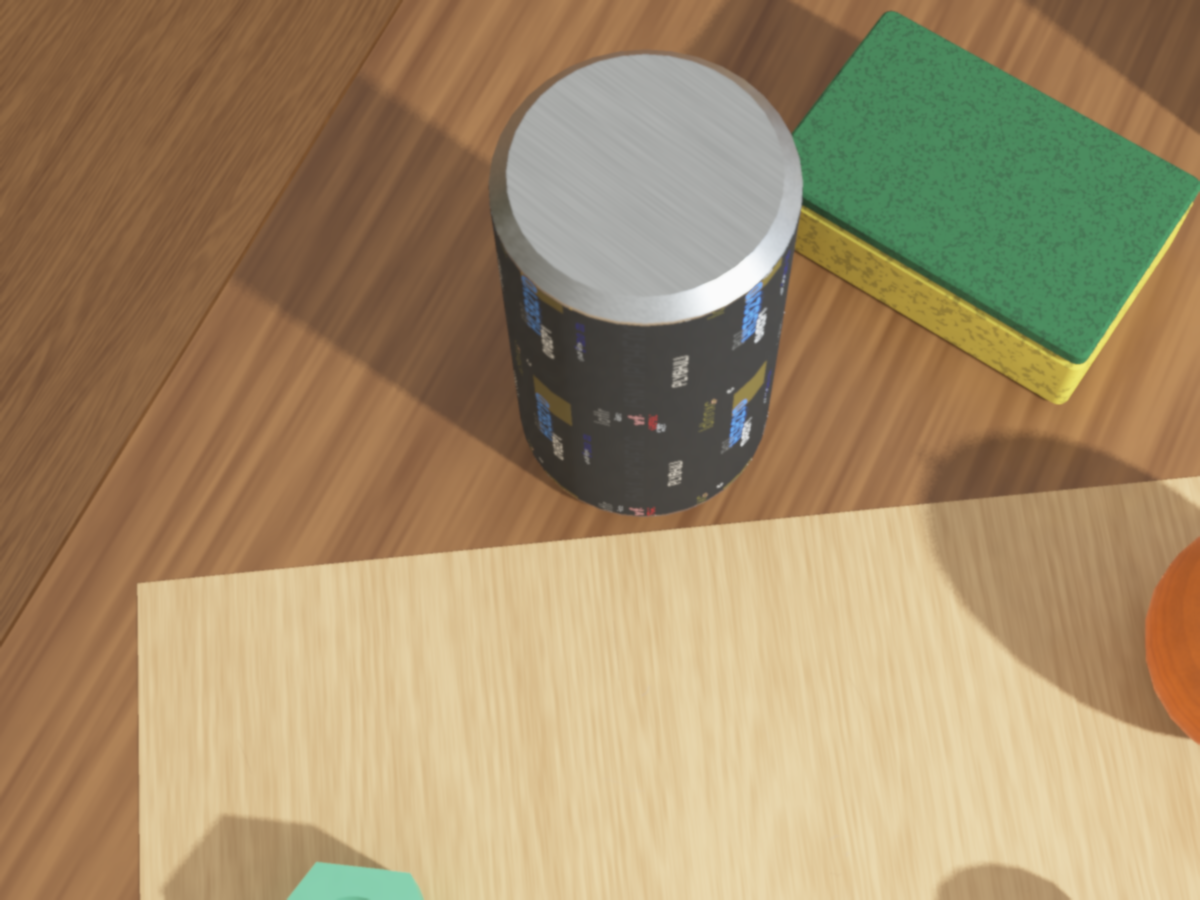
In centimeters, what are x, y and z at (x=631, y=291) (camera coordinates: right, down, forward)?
(0.6, -3.2, 38.6)

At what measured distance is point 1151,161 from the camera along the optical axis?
499 mm

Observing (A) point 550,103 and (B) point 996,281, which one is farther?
(B) point 996,281

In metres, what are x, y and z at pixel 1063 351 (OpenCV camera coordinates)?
(0.117, -0.025, 0.480)

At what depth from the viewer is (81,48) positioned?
1610 millimetres

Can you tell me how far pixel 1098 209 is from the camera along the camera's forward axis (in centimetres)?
49.4

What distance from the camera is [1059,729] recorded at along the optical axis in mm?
474

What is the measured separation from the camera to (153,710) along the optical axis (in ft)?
1.574

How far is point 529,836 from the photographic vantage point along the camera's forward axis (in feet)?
1.529

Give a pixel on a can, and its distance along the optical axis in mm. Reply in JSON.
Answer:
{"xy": [644, 274], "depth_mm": 387}

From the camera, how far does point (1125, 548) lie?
1.612ft

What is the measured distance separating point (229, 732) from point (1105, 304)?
0.246m

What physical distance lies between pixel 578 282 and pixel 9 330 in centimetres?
121.7

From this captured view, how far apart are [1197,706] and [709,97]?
0.179 meters

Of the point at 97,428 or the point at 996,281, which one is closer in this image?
the point at 996,281

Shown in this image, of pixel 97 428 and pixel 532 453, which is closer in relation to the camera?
pixel 532 453

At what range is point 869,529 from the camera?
495mm

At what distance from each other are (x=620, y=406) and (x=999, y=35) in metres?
0.200
